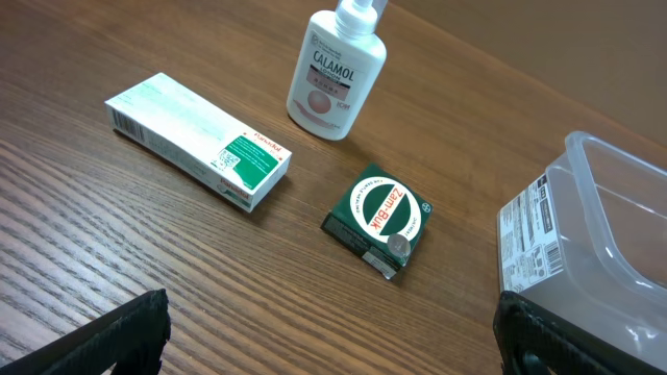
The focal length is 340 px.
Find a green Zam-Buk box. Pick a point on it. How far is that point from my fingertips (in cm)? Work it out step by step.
Where the fingertips would meet: pixel (331, 307), depth ≈ 9.5 cm
Green Zam-Buk box: pixel (376, 220), depth ≈ 24.0 cm
Forward = object depth - fingertip depth = 24.0 - 9.5 = 14.5 cm
Right of the fingertips ≈ 3.0 cm
Down from the fingertips ≈ -1.1 cm
Total distance = sqrt(forward^2 + right^2 + down^2) = sqrt(14.5^2 + 3.0^2 + (-1.1)^2) = 14.8 cm
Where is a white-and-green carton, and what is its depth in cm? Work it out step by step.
Position in the image: (161, 114)
Edge pixels: (177, 166), (214, 106)
Apparent span = sqrt((214 - 177)^2 + (166 - 106)^2) = 70 px
True span ≈ 5.1 cm
Depth = focal length * true span / apparent span = 340 * 5.1 / 70 = 24.8 cm
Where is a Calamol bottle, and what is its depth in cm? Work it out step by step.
Position in the image: (344, 51)
Edge pixels: (301, 54), (376, 75)
Apparent span = sqrt((376 - 301)^2 + (75 - 54)^2) = 78 px
True span ≈ 6.0 cm
Depth = focal length * true span / apparent span = 340 * 6.0 / 78 = 26.2 cm
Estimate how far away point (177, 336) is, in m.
0.18
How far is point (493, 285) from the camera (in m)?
0.27
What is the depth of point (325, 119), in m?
0.29
